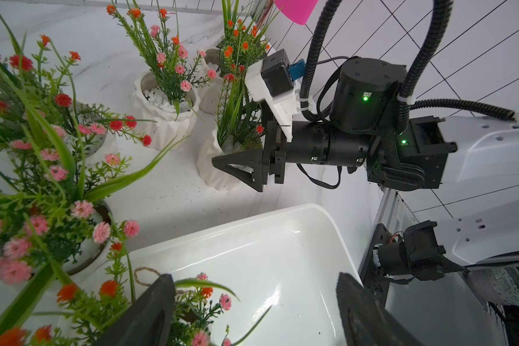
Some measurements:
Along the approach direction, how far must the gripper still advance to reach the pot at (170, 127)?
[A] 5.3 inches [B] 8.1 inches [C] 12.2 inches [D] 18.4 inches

[B] 8.1 inches

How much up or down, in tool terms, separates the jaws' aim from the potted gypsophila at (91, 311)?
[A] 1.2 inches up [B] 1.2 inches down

[B] 1.2 inches down

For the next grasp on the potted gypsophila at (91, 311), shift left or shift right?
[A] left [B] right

[A] left

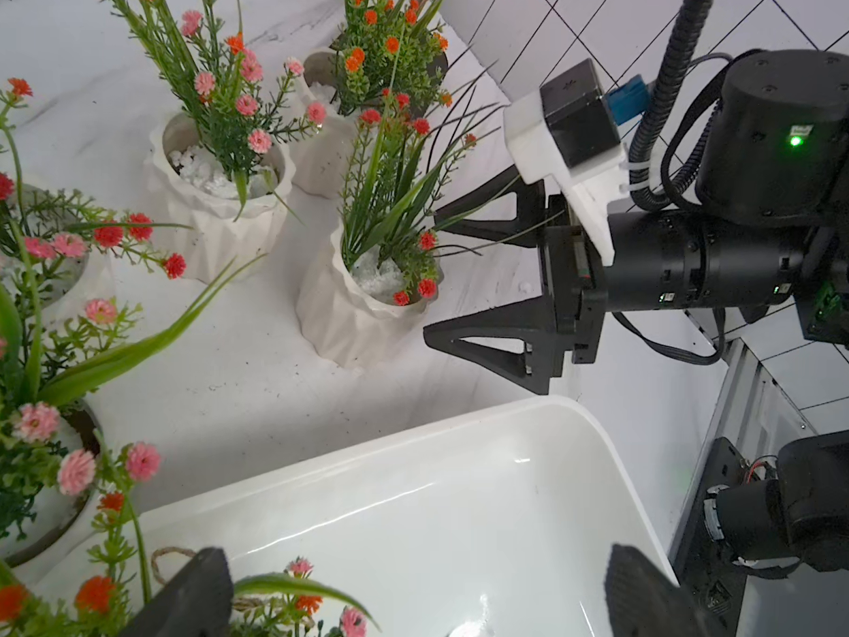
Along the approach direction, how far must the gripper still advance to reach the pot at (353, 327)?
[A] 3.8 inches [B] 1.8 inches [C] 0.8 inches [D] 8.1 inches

[D] 8.1 inches

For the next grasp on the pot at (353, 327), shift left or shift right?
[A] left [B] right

[A] left

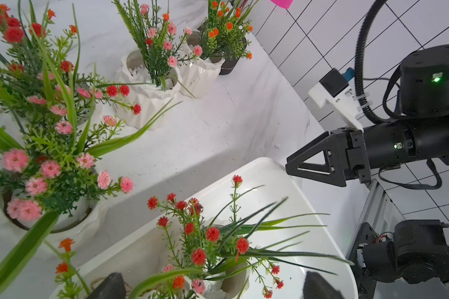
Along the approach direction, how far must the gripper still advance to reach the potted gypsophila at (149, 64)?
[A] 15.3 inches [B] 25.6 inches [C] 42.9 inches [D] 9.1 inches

[D] 9.1 inches

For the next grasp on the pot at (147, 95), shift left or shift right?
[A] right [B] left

[B] left

